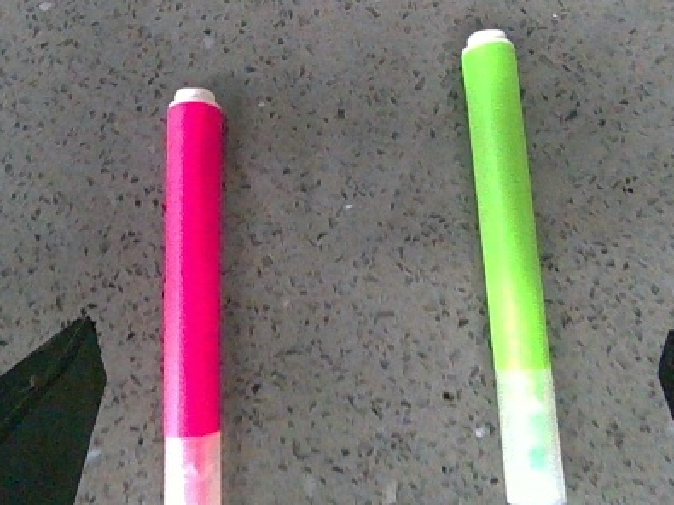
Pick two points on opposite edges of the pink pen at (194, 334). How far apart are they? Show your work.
Actual size ≈ 1.5 cm
Edges: (164, 334), (220, 334)
Size in the image = 220 − 164 = 56 px
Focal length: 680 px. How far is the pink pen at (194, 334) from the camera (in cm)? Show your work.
Distance = focal length × actual size / size in the image = 680 × 1.5 / 56 = 18.2 cm
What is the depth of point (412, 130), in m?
0.201
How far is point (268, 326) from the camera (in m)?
0.190
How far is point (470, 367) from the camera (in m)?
0.186
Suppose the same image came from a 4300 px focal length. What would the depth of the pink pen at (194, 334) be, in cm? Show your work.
Distance = focal length × actual size / size in the image = 4300 × 1.5 / 56 = 115.2 cm
